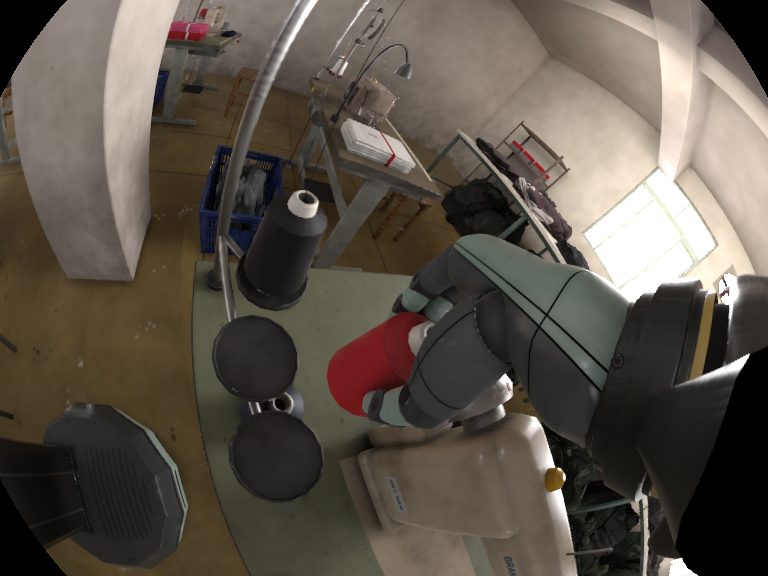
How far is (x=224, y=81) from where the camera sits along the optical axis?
2.162 metres

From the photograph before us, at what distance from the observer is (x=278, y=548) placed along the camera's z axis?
7.67 inches

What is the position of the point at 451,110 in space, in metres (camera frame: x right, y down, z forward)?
(1.279, -3.363, 3.978)

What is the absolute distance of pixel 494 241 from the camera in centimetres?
11.7

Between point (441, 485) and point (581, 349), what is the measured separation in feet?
0.841

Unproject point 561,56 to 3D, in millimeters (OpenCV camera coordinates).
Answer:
(3265, -4258, 2536)

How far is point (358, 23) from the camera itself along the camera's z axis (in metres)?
2.221

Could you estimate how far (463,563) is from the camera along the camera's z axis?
28.0 centimetres

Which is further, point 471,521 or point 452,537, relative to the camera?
point 452,537

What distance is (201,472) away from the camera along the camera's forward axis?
2.038ft

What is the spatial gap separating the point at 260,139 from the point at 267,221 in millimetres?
2334

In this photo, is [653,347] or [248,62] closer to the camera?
[653,347]

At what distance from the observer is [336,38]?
2366mm

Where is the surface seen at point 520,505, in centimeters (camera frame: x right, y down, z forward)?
(12.8, 20.4, 15.6)

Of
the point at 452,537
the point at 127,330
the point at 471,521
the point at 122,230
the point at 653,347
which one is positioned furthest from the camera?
the point at 127,330

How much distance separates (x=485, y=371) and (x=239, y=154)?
0.874 feet

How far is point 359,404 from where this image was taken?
7.70 inches

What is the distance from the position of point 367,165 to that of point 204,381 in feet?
2.850

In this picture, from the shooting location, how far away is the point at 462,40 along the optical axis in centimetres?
267.4

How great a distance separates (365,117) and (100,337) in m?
1.711

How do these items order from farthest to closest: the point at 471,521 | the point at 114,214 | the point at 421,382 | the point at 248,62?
the point at 248,62, the point at 114,214, the point at 471,521, the point at 421,382

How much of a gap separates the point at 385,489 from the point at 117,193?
3.713ft

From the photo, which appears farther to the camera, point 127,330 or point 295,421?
point 127,330
